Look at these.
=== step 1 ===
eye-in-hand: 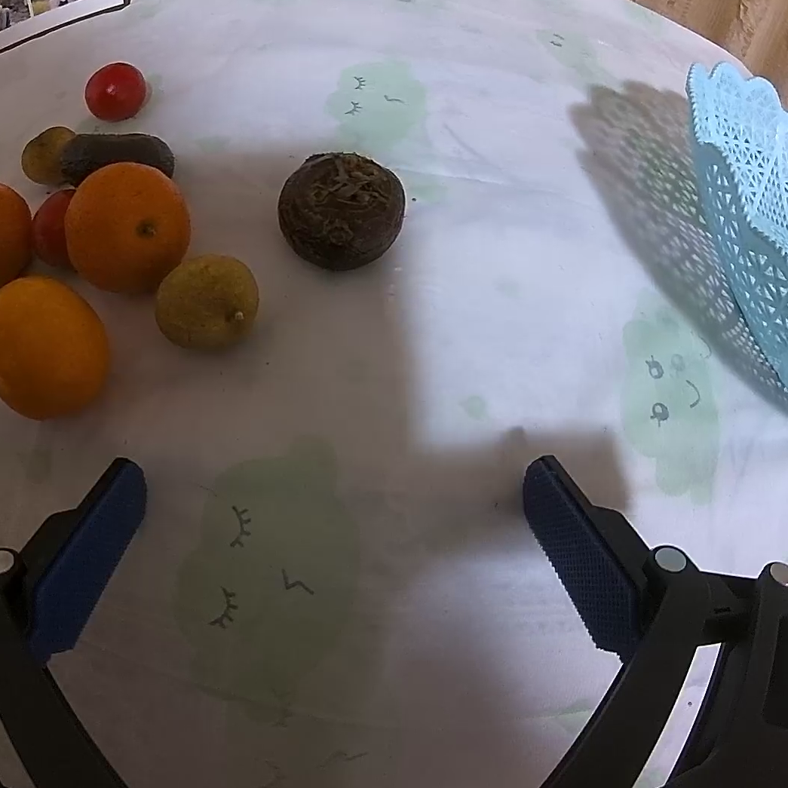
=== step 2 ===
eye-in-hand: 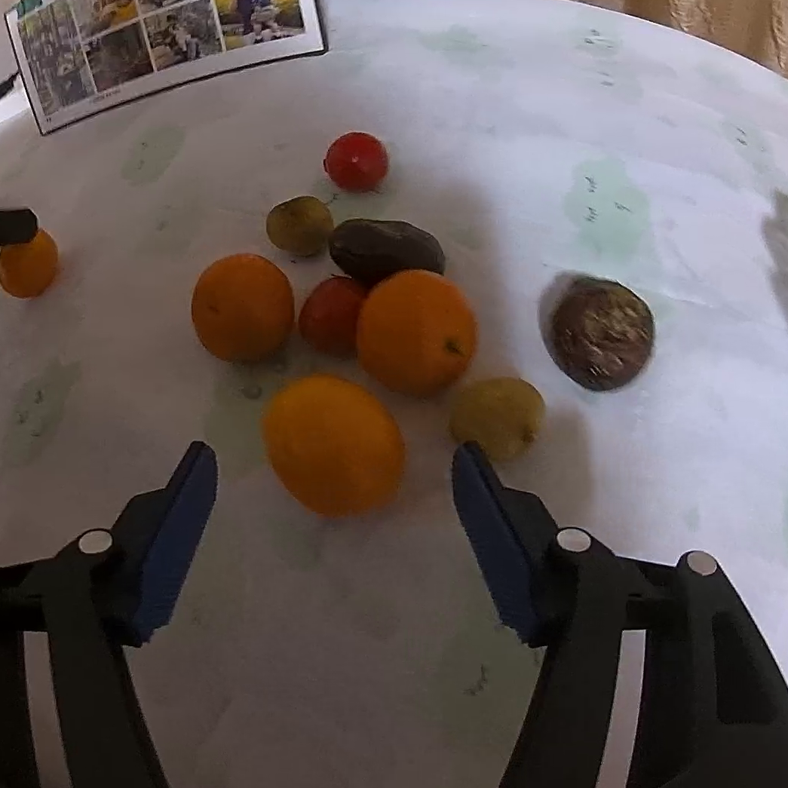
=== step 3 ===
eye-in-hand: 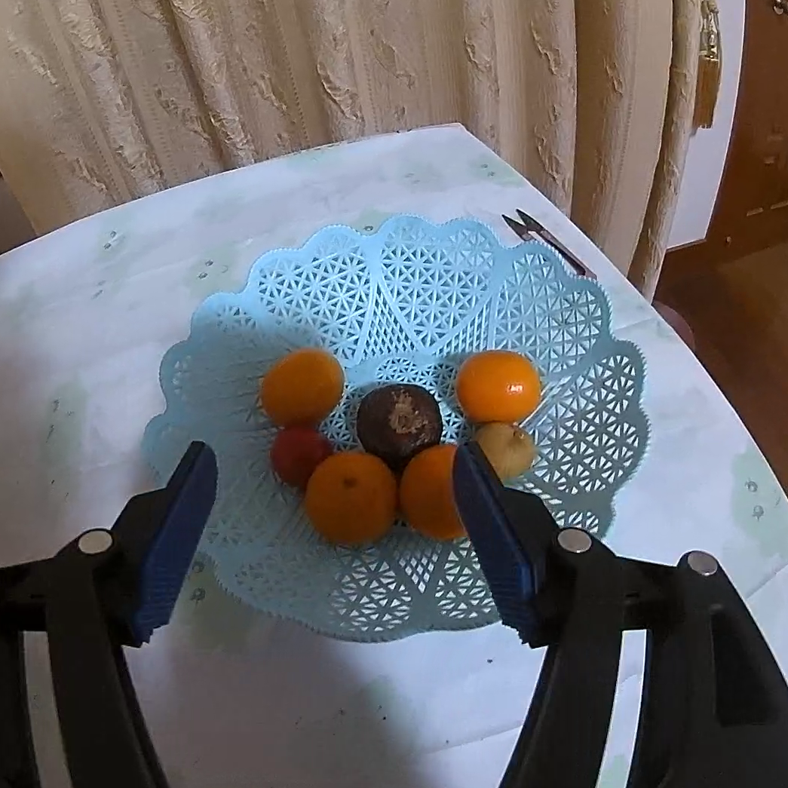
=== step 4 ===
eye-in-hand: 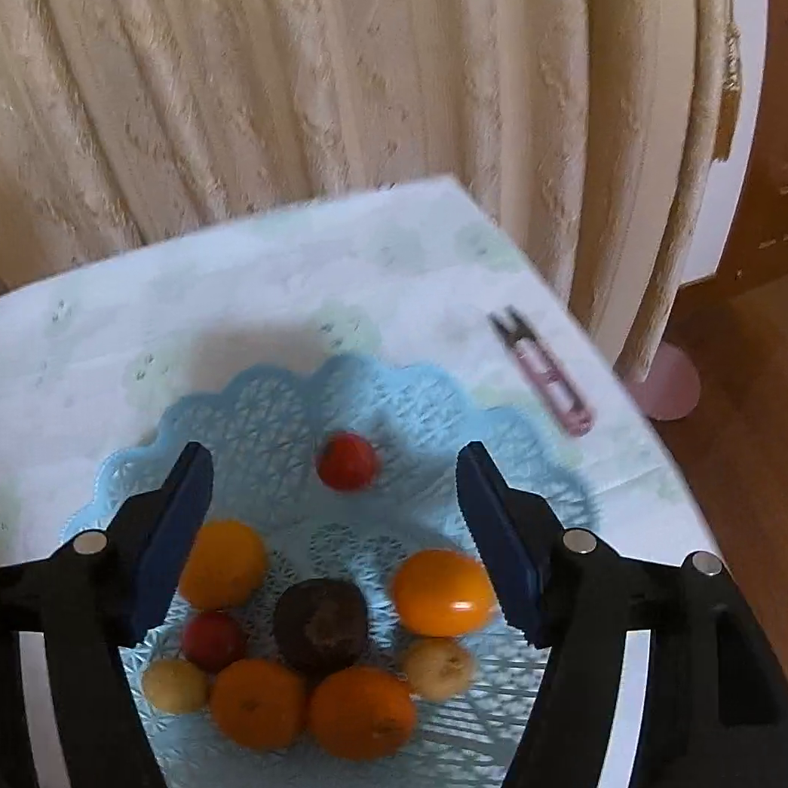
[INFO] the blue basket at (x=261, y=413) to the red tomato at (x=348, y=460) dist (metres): 0.045
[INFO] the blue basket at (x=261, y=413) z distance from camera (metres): 0.211
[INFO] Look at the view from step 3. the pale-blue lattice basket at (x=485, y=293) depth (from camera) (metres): 0.244
